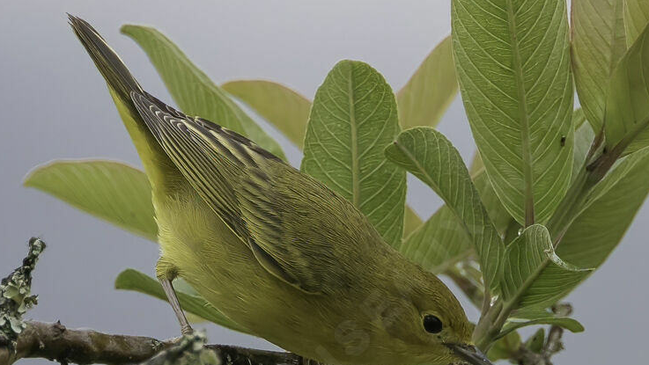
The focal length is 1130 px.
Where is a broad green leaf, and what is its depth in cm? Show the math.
Pixel: (357, 145)
Edges: (337, 62), (392, 244)
Apparent span = sqrt((392 - 337)^2 + (244 - 62)^2) = 190 px
Physical span ≈ 4.0 cm
Depth = focal length * physical span / apparent span = 1130 * 4.0 / 190 = 23.8 cm
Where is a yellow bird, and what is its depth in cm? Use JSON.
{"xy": [279, 246], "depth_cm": 24.9}
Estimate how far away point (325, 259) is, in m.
0.25
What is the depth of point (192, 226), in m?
0.25
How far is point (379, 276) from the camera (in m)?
0.25
